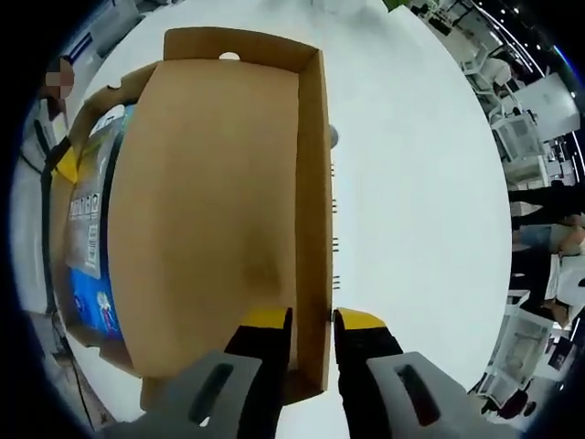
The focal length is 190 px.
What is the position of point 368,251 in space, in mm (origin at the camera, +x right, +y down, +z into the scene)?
(74, 32, 214)

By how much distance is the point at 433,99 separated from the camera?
0.28 m

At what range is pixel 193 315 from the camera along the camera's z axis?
0.12 metres

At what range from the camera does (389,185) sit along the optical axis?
22.8cm

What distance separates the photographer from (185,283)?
122mm

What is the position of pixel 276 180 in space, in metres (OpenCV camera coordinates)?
(-0.022, -0.034, 0.148)

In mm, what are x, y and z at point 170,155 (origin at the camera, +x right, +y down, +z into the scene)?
(-111, -56, 123)

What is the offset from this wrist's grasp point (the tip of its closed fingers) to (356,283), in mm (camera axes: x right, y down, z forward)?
(47, 14, 79)

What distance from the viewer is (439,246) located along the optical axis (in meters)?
0.24

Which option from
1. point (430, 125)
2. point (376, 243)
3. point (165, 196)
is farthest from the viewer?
point (430, 125)

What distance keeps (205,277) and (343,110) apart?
251 millimetres

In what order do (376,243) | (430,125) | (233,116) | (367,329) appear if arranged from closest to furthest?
(367,329)
(233,116)
(376,243)
(430,125)

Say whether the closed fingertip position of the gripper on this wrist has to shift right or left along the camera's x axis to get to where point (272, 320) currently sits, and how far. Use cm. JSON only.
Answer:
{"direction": "left", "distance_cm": 2.8}

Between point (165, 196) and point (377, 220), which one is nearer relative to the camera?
point (165, 196)

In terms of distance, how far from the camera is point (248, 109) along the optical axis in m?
0.14

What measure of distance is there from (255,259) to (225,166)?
7.6 centimetres

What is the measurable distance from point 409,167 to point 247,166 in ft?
0.73

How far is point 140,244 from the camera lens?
0.11 metres

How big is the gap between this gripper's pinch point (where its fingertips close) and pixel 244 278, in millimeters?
59

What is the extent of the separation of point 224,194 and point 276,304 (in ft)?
0.31

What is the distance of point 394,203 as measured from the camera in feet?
0.75

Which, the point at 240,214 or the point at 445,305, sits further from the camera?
the point at 445,305

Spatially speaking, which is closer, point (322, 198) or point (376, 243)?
point (322, 198)

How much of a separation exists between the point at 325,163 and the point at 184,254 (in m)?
0.12

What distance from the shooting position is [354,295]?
0.674 feet

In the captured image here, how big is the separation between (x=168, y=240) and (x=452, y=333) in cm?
45.2

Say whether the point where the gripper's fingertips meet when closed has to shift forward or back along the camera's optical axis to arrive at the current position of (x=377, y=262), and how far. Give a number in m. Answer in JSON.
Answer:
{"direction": "forward", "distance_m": 0.087}
